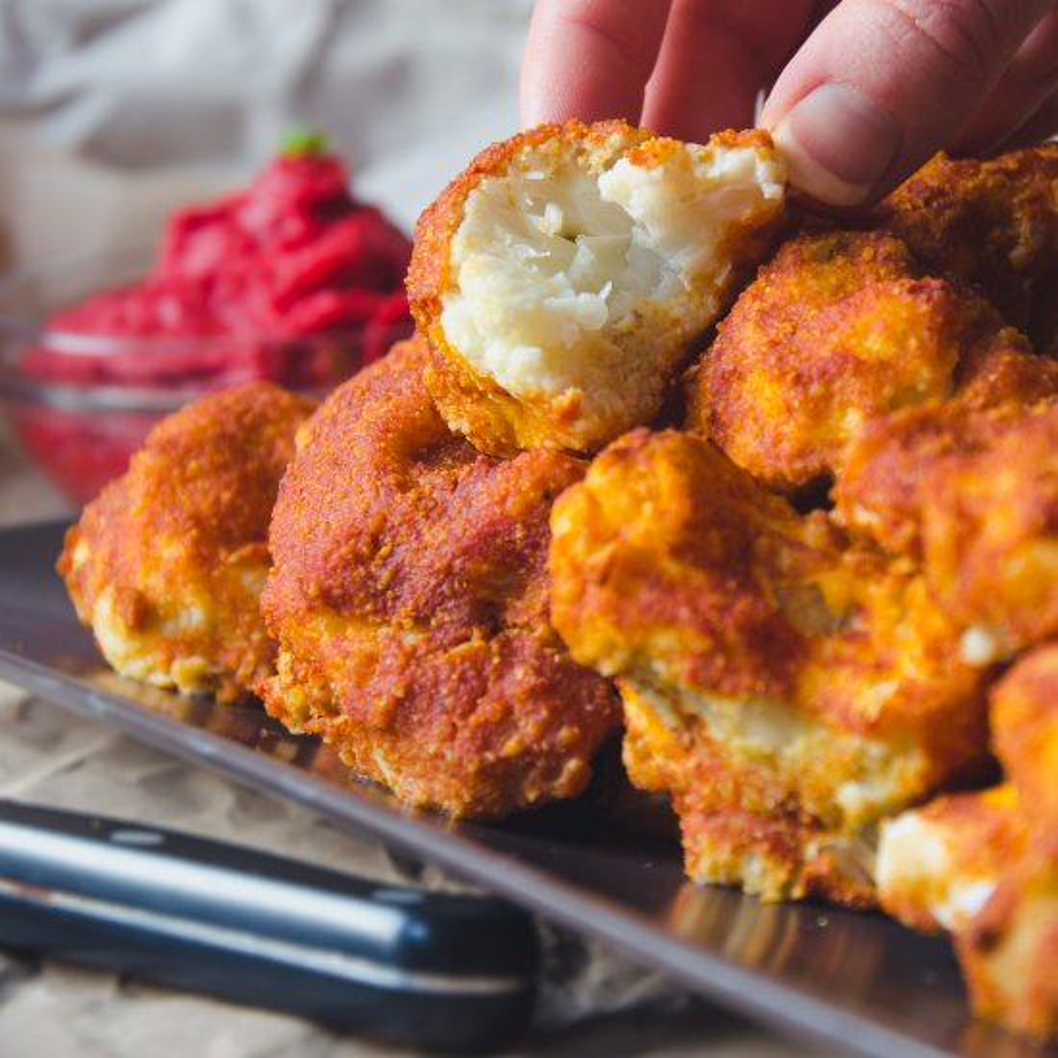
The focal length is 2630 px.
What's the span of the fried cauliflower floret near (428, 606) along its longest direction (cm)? About 5.9 cm
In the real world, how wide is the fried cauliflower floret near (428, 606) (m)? About 0.039 m
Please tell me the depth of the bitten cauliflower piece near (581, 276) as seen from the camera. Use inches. About 13.3 in
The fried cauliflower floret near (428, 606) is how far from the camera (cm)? About 34.1 cm
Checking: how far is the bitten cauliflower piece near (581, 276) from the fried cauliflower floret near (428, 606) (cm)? About 4.7 cm
